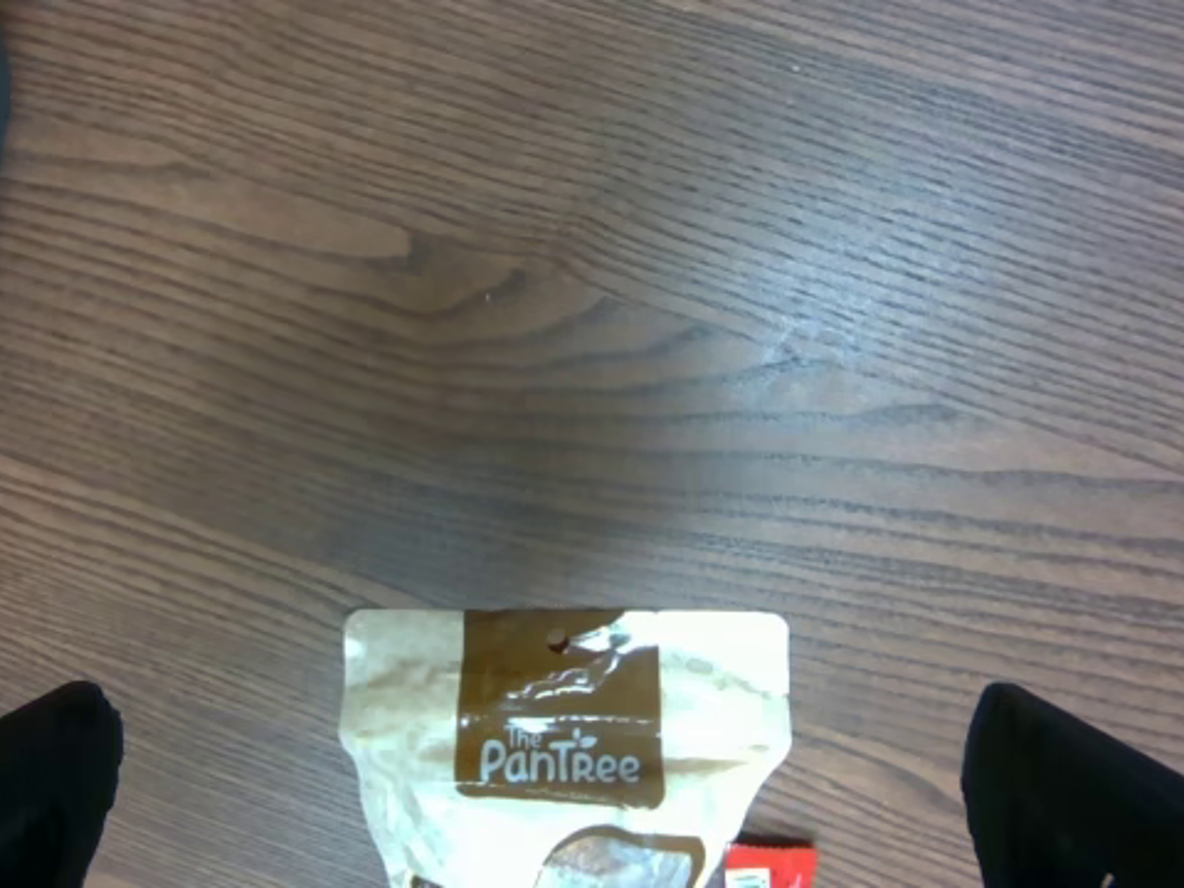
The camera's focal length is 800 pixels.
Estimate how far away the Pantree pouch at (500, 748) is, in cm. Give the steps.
True size: about 16.0 cm
Endpoints: (346, 748), (788, 748)
Apparent size = 788 - 346 = 442 px
Depth = focal length * true size / apparent size = 800 * 16.0 / 442 = 29.0 cm
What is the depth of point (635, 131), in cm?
25.5
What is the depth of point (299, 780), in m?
0.31
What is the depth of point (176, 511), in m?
0.29
